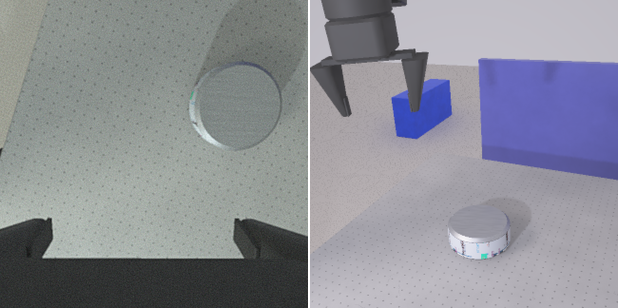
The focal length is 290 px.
which one closer to camera, the can at pixel x=236, y=105 or pixel x=281, y=117? Tell me briefly. The can at pixel x=236, y=105.
which one closer to camera, pixel x=88, y=232 or pixel x=254, y=120? Tell me briefly. Pixel x=254, y=120.
What distance is pixel x=148, y=192 from the camera at? Tell me briefly. That's 12.7 inches.
Report the point-to-point distance between the can at pixel x=236, y=105 and pixel x=50, y=42. Tell me briefly. About 7.6 inches apart.
